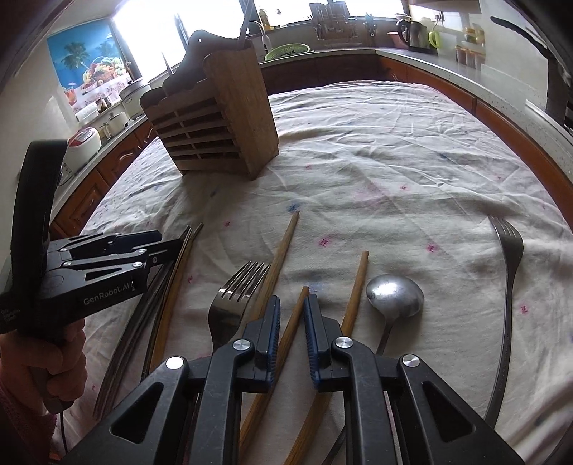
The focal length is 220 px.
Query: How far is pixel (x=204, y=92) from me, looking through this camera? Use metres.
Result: About 0.150 metres.
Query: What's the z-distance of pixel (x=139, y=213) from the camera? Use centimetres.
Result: About 25.0 centimetres.
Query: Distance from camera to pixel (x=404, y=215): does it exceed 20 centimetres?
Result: No.
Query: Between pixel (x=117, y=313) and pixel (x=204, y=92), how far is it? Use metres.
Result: About 0.222 metres.
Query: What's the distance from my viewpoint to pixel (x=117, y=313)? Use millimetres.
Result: About 156 millimetres.
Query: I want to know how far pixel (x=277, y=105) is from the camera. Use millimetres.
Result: About 369 millimetres.
